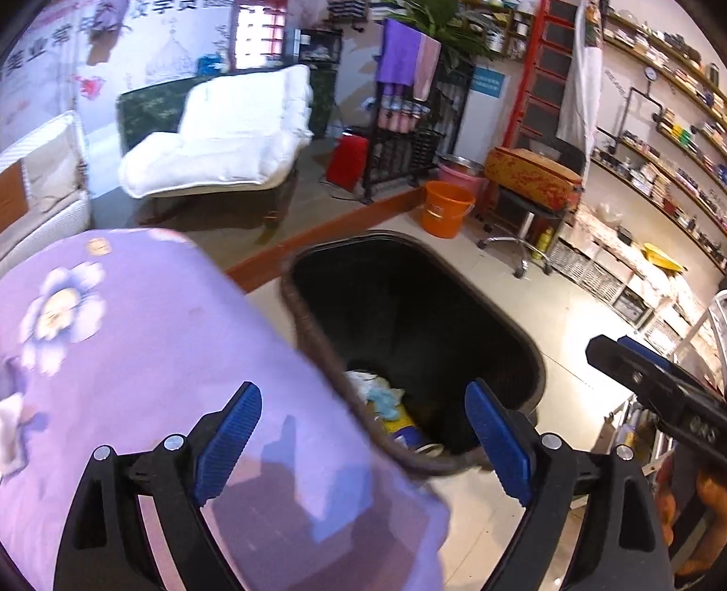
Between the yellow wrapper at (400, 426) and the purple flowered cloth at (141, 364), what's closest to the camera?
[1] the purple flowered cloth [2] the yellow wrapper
[1]
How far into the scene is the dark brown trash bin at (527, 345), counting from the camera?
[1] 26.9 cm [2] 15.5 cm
[1]
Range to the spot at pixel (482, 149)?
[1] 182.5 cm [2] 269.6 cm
[1]
